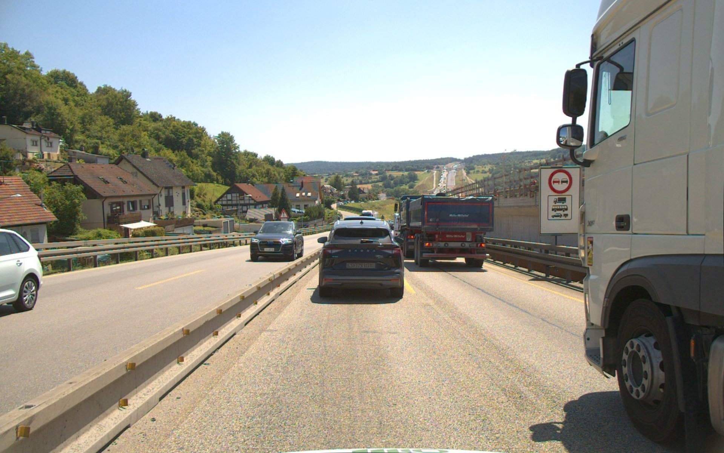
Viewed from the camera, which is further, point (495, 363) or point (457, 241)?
point (457, 241)

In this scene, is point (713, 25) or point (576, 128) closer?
point (713, 25)

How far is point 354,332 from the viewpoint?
8619 millimetres

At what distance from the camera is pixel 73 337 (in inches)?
329

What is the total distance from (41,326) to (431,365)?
6.06m

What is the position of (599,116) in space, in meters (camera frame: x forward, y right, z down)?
(5.01, 1.90, -0.83)

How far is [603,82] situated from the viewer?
506 cm

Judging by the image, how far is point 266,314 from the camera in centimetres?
1039

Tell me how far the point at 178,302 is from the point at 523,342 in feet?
23.4

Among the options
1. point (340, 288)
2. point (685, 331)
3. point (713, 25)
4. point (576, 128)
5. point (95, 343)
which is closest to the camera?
point (713, 25)

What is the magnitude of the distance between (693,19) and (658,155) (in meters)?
0.89

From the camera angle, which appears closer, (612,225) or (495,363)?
(612,225)

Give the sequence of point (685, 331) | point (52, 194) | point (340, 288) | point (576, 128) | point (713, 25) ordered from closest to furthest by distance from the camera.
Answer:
point (713, 25), point (685, 331), point (576, 128), point (340, 288), point (52, 194)

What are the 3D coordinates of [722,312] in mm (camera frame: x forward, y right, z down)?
(3504, 2041, 492)

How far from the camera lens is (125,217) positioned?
72.0 m

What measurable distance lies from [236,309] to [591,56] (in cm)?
601

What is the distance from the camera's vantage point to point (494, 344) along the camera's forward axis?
25.9 feet

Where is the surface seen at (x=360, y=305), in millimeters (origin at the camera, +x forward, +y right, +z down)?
(11609, -135, 1501)

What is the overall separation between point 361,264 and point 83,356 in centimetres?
598

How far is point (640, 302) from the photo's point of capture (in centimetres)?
459

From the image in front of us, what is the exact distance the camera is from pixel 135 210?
7747 cm

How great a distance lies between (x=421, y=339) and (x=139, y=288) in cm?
890

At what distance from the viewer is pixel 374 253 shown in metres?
12.0
